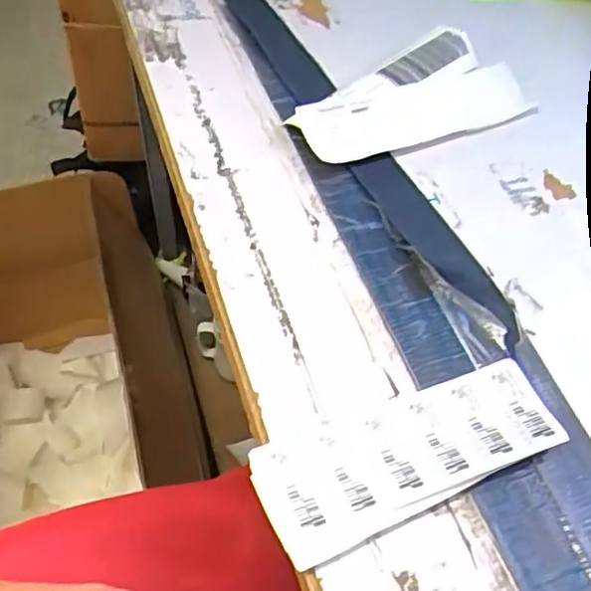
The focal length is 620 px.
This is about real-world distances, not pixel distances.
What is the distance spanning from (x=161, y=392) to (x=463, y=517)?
72.9cm

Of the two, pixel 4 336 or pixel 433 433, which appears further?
pixel 4 336

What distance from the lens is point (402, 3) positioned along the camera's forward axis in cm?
88.3

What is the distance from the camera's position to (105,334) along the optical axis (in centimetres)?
117.9

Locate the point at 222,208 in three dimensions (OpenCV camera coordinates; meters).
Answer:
(-0.050, -0.060, 0.430)

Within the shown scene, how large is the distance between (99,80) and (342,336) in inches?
43.63

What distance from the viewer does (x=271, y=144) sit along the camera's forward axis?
478 millimetres

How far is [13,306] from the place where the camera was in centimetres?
110.8

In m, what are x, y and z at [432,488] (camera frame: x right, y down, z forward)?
(0.066, 0.093, 0.301)

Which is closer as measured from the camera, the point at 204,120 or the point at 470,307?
the point at 470,307

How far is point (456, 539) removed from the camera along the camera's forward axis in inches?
11.88

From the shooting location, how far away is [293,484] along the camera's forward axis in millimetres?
301

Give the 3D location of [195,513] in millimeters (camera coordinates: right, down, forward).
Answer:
(-59, 129, 367)

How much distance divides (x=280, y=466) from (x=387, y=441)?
0.056 meters

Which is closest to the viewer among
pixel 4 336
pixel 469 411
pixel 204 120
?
pixel 469 411

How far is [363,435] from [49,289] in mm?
912

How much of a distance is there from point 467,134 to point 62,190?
0.646 metres

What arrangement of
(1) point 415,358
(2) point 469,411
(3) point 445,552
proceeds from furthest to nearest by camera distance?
(1) point 415,358 → (2) point 469,411 → (3) point 445,552

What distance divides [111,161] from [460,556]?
3.048ft

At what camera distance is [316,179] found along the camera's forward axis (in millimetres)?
454

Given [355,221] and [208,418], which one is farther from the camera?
[208,418]

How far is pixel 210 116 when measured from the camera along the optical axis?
497 millimetres

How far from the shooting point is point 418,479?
30.3 centimetres
